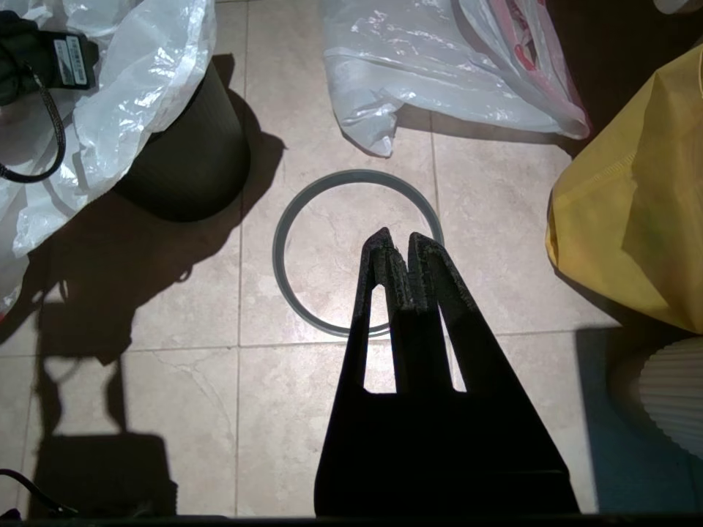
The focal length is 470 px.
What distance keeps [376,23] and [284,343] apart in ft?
1.633

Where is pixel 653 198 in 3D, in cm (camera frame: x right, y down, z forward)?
(32.6, -7.0, 48.8)

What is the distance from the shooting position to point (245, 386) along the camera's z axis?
660 millimetres

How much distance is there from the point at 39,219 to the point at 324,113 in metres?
0.441

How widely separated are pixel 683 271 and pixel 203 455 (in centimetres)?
63.2

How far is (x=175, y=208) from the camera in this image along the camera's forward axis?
2.184 feet

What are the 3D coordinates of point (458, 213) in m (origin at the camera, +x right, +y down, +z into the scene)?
(0.161, -0.074, 0.692)

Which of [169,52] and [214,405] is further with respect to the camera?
[214,405]

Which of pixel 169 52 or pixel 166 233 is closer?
pixel 169 52

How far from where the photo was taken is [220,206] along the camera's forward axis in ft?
2.311

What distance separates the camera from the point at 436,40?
27.48 inches

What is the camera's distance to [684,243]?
0.463m

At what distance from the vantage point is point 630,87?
2.327ft

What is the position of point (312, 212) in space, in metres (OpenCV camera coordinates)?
(-0.058, -0.076, 0.709)

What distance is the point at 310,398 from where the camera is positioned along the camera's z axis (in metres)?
0.648

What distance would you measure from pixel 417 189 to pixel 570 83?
277 mm

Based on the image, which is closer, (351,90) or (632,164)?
(632,164)

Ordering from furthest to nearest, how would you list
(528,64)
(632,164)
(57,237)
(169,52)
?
(57,237) → (528,64) → (632,164) → (169,52)

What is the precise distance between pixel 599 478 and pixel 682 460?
0.113 meters

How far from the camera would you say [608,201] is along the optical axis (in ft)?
1.774

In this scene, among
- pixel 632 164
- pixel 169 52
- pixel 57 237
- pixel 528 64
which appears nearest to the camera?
pixel 169 52

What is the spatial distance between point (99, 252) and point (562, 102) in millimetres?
709

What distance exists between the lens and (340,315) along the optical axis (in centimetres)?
67.1
